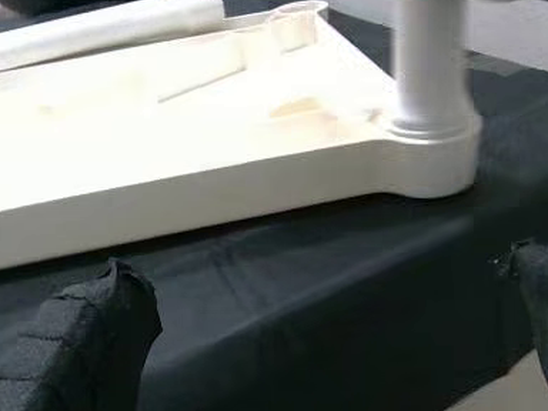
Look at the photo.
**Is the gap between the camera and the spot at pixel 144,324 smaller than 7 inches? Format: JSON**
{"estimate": true}

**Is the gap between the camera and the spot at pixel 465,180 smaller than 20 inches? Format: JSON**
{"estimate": true}

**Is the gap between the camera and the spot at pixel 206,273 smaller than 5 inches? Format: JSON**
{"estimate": false}

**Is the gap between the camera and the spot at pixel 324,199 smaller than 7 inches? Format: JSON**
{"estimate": false}

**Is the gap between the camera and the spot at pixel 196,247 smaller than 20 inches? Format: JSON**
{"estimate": true}

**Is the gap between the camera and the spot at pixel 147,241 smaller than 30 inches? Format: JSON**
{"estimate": true}

